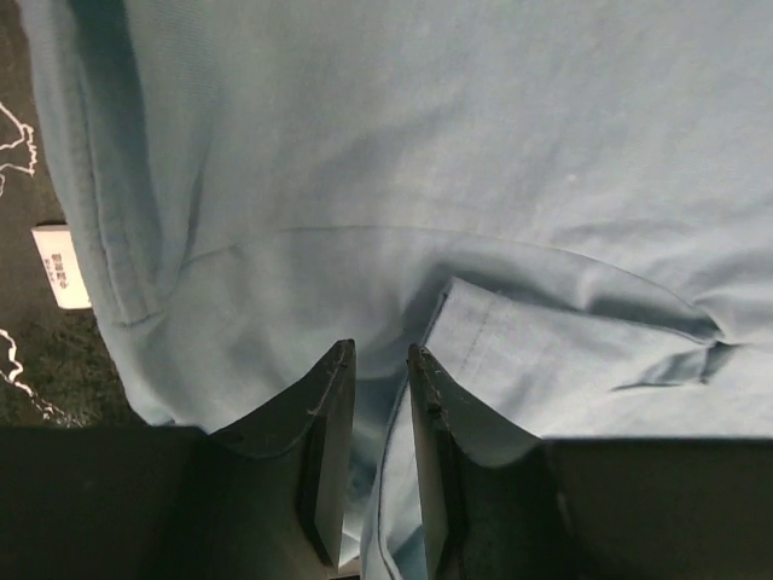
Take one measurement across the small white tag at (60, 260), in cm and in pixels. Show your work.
Real size ≈ 2.7 cm
Opposite edges: (49, 226), (76, 309)
Size in the image = sqrt((76 - 49)^2 + (309 - 226)^2) = 87 px
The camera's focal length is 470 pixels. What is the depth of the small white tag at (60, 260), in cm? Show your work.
Depth = focal length * real size / size in the image = 470 * 2.7 / 87 = 14.6 cm
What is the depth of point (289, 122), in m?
0.130
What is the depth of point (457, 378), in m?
0.161
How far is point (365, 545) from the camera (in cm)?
15.9
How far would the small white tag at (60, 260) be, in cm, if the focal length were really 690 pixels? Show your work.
Depth = focal length * real size / size in the image = 690 * 2.7 / 87 = 21.4 cm
